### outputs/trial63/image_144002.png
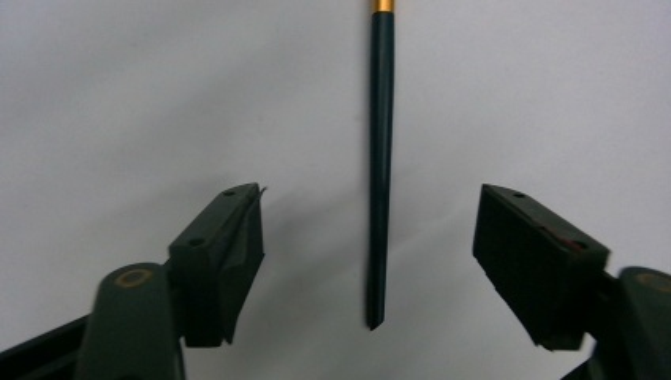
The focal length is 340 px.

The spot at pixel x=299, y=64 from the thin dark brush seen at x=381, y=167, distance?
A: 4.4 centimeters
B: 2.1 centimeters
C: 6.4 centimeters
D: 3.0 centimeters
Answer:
A
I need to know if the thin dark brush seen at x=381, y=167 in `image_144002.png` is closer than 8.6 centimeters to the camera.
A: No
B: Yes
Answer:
A
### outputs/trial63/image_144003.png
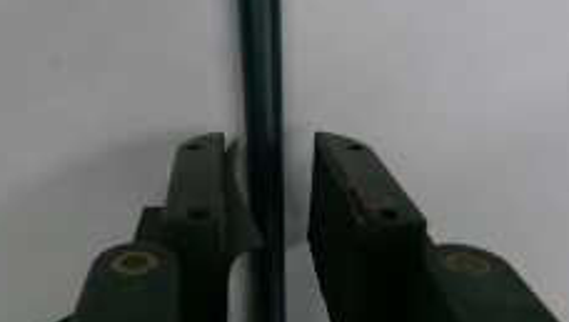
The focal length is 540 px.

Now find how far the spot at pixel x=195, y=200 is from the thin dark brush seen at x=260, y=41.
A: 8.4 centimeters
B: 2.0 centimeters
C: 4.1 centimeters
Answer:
C
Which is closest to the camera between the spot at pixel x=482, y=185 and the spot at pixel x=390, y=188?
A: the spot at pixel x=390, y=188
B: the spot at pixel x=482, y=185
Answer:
A
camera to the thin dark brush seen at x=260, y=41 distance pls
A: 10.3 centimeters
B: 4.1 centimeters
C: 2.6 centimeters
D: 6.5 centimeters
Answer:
A
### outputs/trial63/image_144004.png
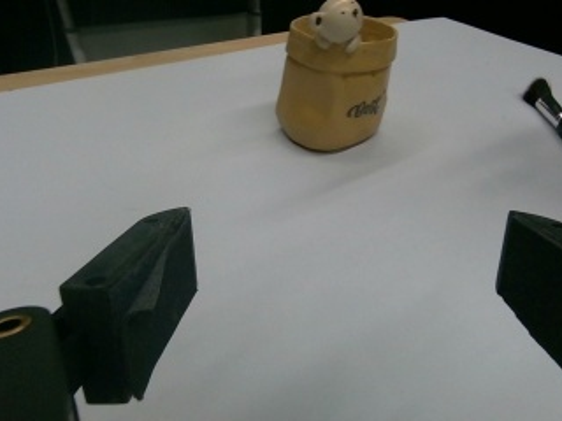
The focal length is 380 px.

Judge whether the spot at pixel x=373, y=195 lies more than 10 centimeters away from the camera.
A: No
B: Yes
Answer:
B
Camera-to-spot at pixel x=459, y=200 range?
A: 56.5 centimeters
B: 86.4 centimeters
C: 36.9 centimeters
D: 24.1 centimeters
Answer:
D
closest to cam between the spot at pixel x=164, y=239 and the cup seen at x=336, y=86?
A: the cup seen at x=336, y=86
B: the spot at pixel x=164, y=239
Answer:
B
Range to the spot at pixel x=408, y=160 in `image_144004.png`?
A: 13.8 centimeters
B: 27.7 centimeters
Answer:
B
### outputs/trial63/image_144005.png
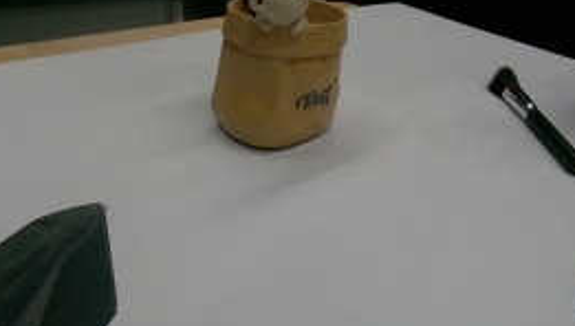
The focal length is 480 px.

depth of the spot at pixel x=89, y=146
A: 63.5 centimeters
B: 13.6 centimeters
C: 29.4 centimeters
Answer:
C
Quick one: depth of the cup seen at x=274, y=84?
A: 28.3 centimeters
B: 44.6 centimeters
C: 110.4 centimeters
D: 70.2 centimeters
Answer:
A
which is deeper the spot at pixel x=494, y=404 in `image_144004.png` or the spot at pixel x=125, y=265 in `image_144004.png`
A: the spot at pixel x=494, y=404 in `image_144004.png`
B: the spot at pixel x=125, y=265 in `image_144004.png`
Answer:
A
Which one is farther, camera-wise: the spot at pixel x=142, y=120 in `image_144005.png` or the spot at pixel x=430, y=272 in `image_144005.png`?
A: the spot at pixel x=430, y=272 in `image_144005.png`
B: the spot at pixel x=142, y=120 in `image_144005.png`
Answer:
B
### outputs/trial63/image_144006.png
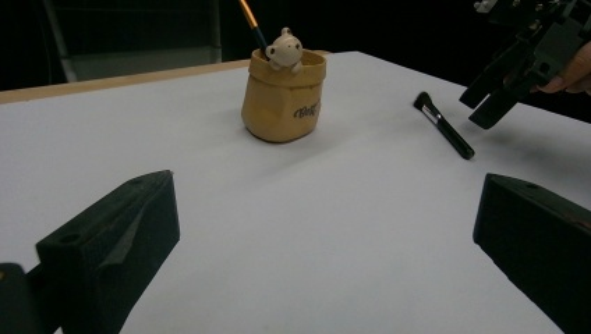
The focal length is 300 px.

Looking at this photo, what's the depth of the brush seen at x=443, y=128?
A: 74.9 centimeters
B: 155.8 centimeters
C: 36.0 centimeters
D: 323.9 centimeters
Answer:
C
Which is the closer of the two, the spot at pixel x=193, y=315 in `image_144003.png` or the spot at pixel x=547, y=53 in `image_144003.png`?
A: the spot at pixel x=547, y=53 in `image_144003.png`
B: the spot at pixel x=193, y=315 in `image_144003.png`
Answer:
B
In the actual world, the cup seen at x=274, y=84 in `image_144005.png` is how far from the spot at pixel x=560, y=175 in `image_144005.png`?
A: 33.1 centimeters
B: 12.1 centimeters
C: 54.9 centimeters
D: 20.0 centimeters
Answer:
D
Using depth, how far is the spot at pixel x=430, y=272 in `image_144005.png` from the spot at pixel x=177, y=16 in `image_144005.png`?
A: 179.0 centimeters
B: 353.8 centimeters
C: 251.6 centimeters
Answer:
A
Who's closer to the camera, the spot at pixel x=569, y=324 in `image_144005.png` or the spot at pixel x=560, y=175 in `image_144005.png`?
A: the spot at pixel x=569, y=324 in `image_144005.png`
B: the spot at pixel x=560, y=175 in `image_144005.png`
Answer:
A
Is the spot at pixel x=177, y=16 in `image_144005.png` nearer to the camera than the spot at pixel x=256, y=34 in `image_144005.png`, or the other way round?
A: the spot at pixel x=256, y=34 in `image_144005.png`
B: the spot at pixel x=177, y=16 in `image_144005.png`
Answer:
A
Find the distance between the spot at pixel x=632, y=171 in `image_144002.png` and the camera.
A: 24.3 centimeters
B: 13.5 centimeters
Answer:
B
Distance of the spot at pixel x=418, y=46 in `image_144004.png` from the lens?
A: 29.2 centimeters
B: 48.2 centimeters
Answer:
B
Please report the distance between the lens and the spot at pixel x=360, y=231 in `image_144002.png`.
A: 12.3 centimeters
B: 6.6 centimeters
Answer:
A
